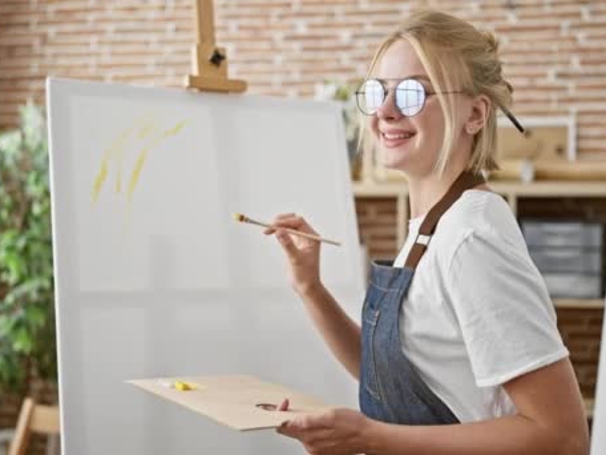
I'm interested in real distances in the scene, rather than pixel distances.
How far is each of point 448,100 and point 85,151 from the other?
787mm

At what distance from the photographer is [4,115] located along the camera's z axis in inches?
192

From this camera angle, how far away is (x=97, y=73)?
15.6 ft

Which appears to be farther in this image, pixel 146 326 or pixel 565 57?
pixel 565 57

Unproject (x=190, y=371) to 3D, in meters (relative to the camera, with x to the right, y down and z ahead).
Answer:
(-0.22, 0.29, 1.90)

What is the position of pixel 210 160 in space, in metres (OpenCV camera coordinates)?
(-0.20, -0.14, 2.02)

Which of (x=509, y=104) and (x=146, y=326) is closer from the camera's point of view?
(x=509, y=104)

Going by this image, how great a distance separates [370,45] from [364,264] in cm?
106

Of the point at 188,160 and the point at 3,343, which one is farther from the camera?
the point at 3,343

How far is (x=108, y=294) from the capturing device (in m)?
1.81

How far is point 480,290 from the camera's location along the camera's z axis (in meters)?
1.24

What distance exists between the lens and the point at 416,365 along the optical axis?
4.48 ft

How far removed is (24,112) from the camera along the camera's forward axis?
4.10 metres

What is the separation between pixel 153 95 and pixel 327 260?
21.3 inches

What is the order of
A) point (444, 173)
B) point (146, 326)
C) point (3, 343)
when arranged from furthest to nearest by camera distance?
point (3, 343)
point (146, 326)
point (444, 173)

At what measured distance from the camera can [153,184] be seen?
1928 mm

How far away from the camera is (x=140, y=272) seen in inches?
73.8

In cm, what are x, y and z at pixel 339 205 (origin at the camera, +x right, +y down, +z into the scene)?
(9, -5, 221)

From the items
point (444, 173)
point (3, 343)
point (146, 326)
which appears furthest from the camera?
point (3, 343)

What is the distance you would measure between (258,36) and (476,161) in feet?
10.8

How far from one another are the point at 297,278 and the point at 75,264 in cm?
42

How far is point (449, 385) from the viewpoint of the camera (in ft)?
4.38

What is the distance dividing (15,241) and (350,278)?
219 centimetres
